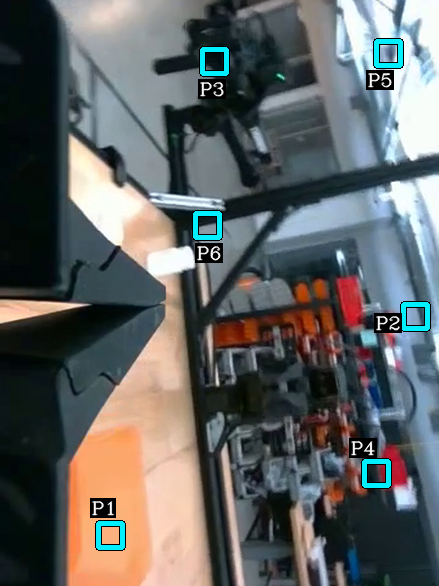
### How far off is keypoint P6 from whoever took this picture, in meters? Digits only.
0.80

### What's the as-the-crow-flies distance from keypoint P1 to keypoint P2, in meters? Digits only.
4.72

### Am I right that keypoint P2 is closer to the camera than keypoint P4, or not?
Nope.

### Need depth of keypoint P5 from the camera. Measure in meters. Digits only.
4.32

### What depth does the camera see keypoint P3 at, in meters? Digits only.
0.66

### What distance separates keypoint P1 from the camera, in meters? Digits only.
0.38

